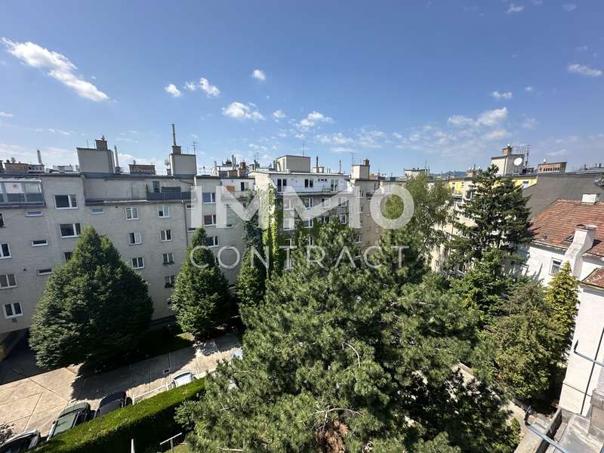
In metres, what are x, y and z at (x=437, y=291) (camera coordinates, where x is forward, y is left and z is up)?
(10.68, -5.77, -2.78)

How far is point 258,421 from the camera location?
823 centimetres

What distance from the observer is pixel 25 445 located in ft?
41.0

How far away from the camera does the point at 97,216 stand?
21188 mm

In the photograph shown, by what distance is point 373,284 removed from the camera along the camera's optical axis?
11.3 m

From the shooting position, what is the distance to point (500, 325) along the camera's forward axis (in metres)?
14.9

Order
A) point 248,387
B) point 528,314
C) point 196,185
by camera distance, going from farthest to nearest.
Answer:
point 196,185 → point 528,314 → point 248,387

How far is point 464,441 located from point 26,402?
24766 millimetres

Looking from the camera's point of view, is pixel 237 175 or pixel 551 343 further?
pixel 237 175

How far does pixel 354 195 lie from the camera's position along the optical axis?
110 feet

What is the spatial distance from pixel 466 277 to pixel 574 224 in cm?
781

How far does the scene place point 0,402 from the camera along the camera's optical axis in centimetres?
1591

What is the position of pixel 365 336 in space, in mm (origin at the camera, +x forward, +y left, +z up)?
(9852, -2477, -4317)

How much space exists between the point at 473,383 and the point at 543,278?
12.5m

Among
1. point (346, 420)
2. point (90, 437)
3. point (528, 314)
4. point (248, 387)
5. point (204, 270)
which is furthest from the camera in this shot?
point (204, 270)

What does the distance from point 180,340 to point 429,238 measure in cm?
2685

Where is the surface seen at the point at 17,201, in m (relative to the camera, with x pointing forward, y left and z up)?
(18.64, 21.14, 1.88)

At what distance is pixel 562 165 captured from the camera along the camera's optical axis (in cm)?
3241

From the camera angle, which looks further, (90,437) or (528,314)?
(528,314)

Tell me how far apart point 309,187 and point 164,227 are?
15.9 meters

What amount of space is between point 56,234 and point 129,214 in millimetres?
5073

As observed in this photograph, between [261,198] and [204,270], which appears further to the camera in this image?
[261,198]

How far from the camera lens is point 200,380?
50.1ft
